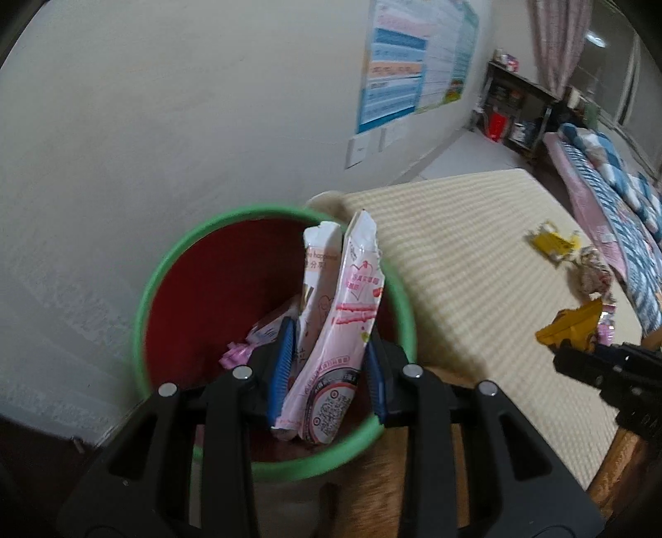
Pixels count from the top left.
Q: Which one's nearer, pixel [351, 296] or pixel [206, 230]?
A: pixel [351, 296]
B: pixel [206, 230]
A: A
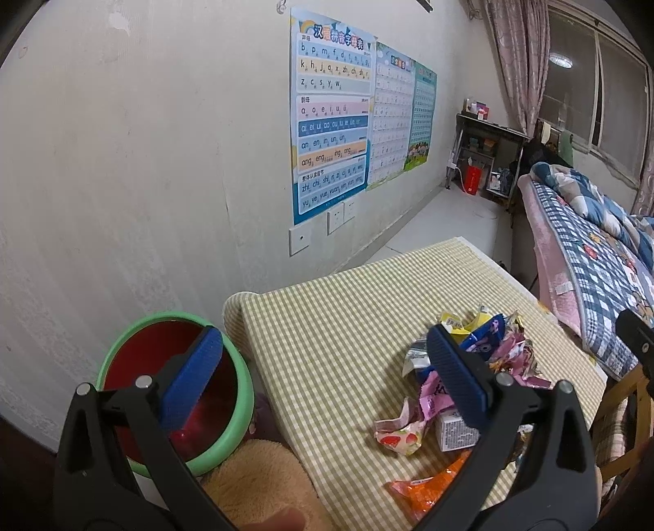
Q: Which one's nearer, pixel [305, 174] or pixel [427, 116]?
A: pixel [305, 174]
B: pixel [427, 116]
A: A
